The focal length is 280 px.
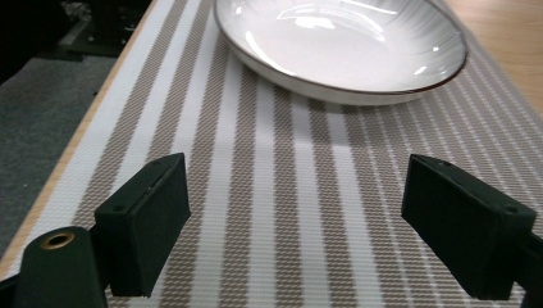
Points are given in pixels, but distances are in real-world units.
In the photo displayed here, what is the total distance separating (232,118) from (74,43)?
4.618 ft

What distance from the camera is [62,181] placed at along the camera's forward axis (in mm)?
134

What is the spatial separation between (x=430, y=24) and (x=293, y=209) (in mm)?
195

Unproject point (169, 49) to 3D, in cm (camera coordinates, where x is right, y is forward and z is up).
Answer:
(-7.6, 20.6, 7.8)

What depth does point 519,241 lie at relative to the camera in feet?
0.20

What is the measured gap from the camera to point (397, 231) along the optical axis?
13.5 centimetres

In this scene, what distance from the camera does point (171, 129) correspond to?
6.29 inches

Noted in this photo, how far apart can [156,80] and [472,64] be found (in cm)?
25.4

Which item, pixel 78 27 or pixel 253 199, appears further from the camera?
pixel 78 27

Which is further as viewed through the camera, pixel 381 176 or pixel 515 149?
pixel 515 149

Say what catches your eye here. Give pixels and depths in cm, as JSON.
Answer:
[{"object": "white plate", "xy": [339, 44], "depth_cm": 22.5}, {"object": "striped placemat", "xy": [287, 178], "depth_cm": 14.7}]

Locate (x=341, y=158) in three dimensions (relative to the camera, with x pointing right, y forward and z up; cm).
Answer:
(4.0, 15.9, -0.2)

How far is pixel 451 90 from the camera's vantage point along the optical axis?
21.0 cm

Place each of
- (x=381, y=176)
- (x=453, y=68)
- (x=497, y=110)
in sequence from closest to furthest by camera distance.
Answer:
(x=381, y=176), (x=453, y=68), (x=497, y=110)

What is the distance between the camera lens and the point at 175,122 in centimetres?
16.3

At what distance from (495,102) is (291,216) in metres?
0.19

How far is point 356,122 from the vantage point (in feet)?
0.58

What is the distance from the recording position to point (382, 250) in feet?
0.42
